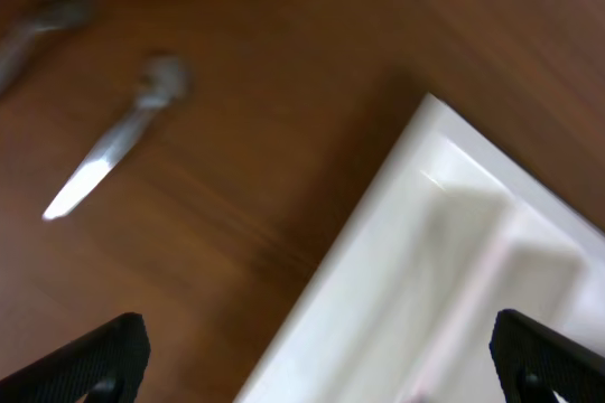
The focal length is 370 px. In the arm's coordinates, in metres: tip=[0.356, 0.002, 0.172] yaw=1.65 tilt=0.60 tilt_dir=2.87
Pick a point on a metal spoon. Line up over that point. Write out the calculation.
Metal spoon: at (166, 83)
Spot straight below the gripper: (264, 270)
Gap right in the image ≈ -0.076 m
Gap up in the image ≈ 0.135 m
Image right, in the arm's axes = (cos(yaw), sin(yaw)) = (cos(1.65), sin(1.65)) = (-0.079, 0.997)
Image up, in the arm's axes = (-sin(yaw), cos(yaw)) = (-0.997, -0.079)
Move = gap right * image right + gap up * image up = -0.076 * (-0.079, 0.997) + 0.135 * (-0.997, -0.079) = (-0.129, -0.086) m
New position = tip + move = (0.356, 0.002) + (-0.129, -0.086) = (0.227, -0.084) m
Distance to move = sqrt((-0.129)^2 + (-0.086)^2) = 0.155 m
Already lined up (within 0.02 m)? 0.155 >= 0.02, so no
